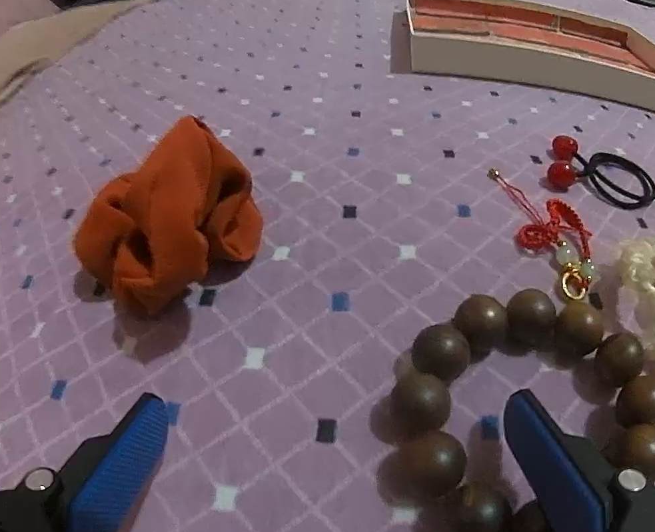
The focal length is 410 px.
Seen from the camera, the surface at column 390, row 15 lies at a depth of 18.1 in.
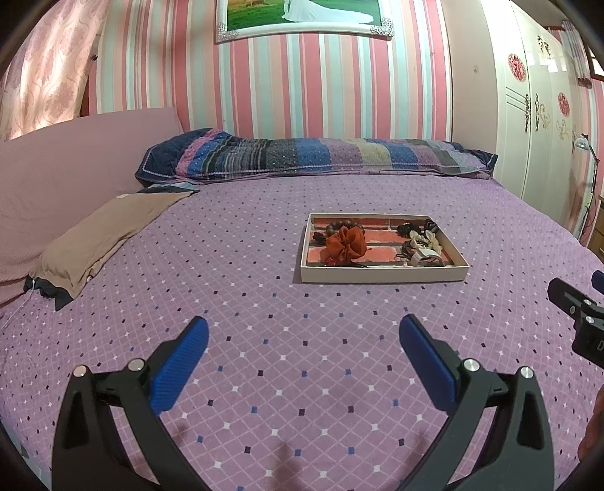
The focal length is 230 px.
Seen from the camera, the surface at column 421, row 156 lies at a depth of 44.3 in.
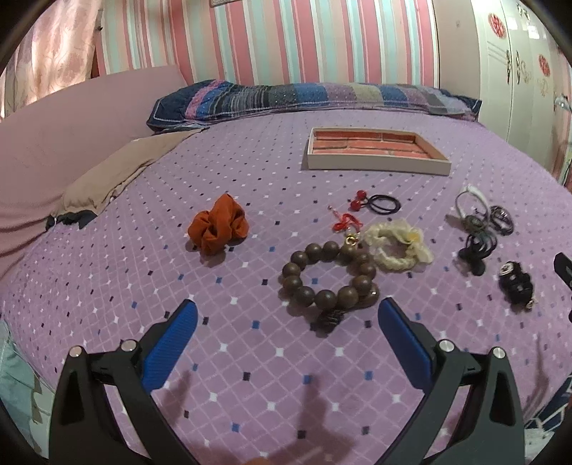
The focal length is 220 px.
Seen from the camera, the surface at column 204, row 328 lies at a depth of 7.8 in.
